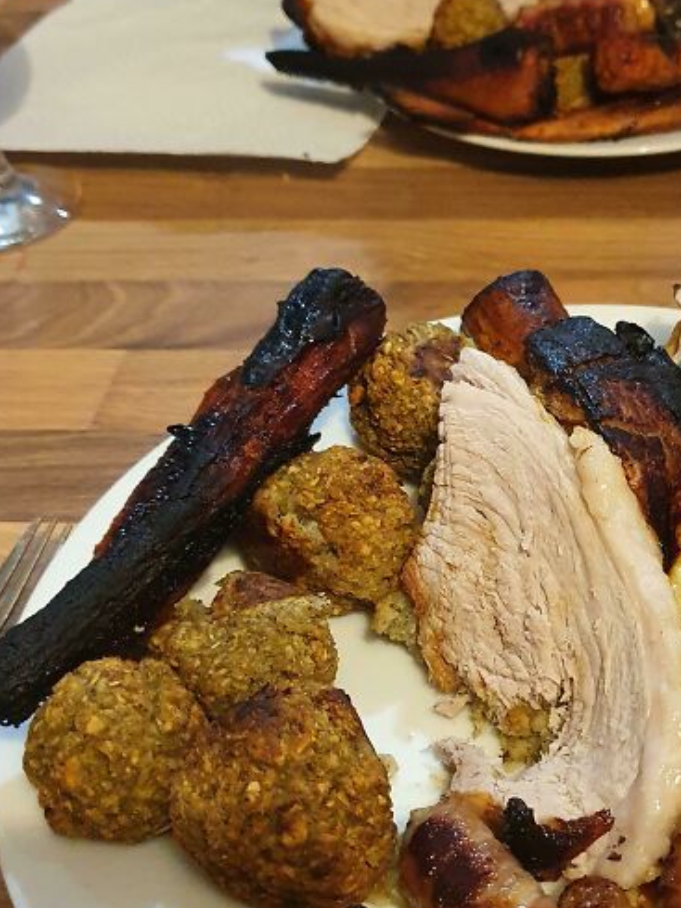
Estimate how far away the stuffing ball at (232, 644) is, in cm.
34.7
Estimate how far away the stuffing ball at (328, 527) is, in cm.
38.2
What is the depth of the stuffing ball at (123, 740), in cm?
31.2
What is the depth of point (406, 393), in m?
0.417
